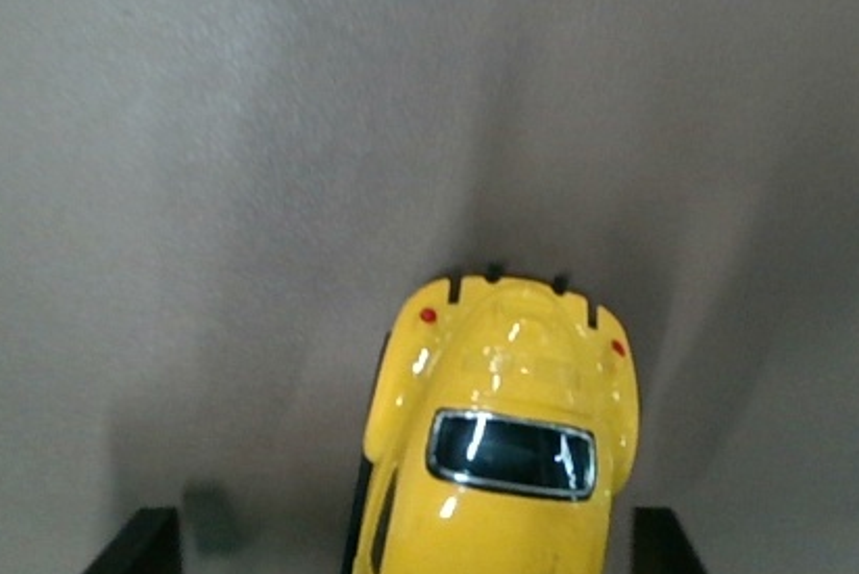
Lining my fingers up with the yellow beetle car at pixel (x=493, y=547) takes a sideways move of 15 mm to the right.
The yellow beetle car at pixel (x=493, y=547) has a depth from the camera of 119 mm.
